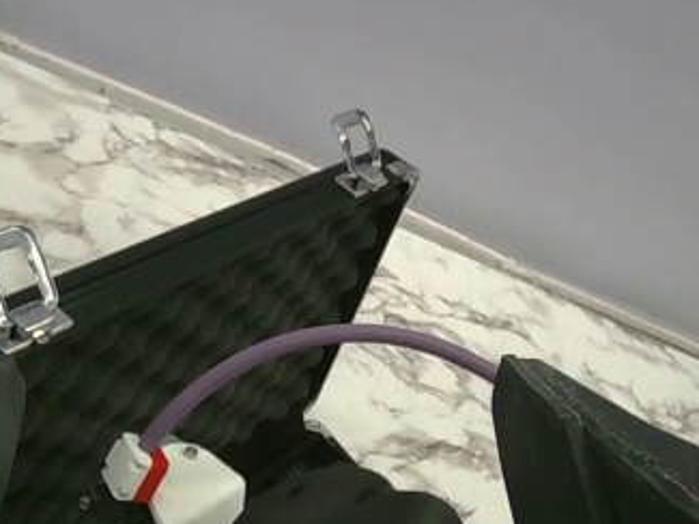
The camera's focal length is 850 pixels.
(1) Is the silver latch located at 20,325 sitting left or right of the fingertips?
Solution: Should be left.
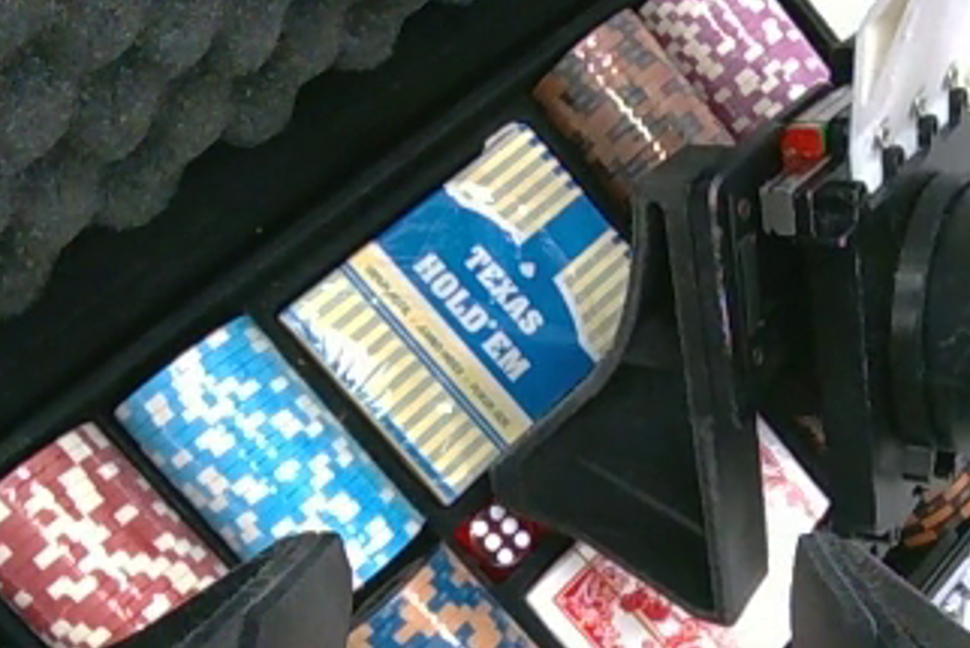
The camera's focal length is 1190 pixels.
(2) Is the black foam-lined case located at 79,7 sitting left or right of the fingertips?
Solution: Should be left.
